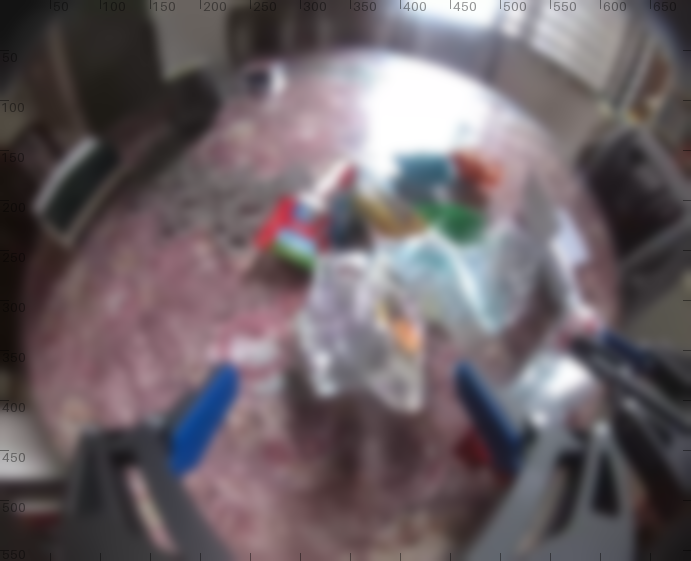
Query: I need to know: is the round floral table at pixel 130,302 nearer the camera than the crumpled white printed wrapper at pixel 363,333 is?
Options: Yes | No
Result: No
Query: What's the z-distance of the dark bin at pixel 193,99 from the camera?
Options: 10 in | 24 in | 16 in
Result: 10 in
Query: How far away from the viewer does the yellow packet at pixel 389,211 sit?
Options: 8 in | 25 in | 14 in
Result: 8 in
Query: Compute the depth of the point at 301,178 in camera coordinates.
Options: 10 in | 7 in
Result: 10 in
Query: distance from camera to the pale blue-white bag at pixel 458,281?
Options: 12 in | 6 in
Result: 6 in
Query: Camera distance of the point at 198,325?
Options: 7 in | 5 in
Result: 7 in
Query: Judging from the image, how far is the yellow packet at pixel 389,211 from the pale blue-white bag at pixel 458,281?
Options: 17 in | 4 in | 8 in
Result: 4 in
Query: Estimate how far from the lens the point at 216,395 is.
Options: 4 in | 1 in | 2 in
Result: 4 in
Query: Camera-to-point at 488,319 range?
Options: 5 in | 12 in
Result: 5 in
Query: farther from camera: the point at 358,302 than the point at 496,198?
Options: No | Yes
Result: No
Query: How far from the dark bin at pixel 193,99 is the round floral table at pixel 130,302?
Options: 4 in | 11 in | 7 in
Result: 11 in
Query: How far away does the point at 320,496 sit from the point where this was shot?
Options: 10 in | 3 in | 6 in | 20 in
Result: 6 in
